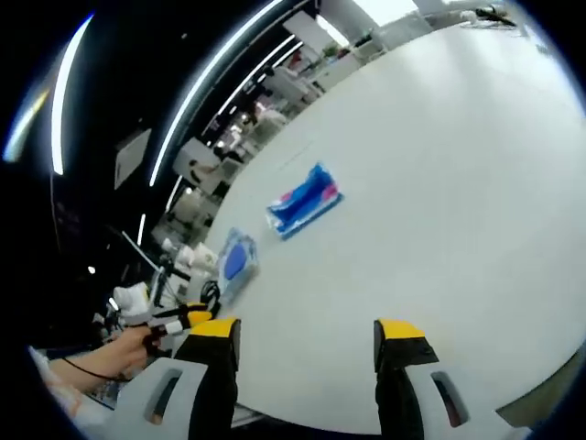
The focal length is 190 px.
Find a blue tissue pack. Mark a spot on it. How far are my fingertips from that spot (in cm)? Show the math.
Where the fingertips would meet: pixel (319, 308), depth ≈ 12.8 cm
Blue tissue pack: pixel (303, 201), depth ≈ 31.2 cm
Ahead = object depth − fingertip depth = 31.2 − 12.8 = 18.4 cm
Right of the fingertips ≈ -1.0 cm
Down from the fingertips ≈ -10.1 cm
Total distance = √(ahead² + right² + down²) = √(18.4² + (-1.0)² + (-10.1)²) = 21.0 cm
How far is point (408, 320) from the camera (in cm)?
12.0
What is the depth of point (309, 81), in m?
2.28
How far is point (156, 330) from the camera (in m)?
0.24
